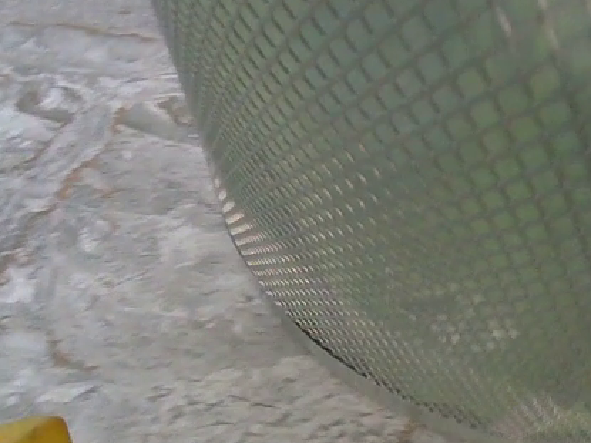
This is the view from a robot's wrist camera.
What's the distance from my viewpoint to point 56,181 in inches?
Answer: 8.0 inches
the depth at point 111,234 in inches?
Answer: 7.4 inches
Along the viewing direction, how far away is point 10,118 in inches?
Answer: 8.6 inches
Report the depth value at point 208,356. [inches]
Answer: 6.5 inches
From the camera's point of view, is point 66,110 more than 5.5 inches away?
Answer: Yes
Where along the depth axis is point 54,83, counting from the camera in inches?
Answer: 9.0 inches
From the camera, how far is point 261,413 in inches?
Answer: 6.1 inches
